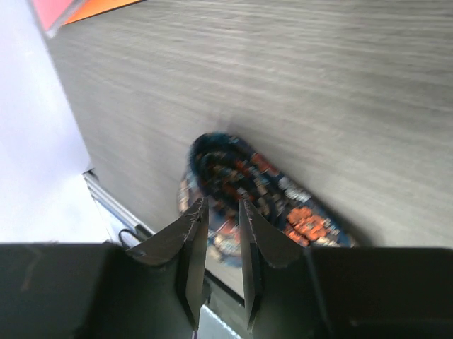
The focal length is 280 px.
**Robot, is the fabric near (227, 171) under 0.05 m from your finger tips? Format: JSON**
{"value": false}

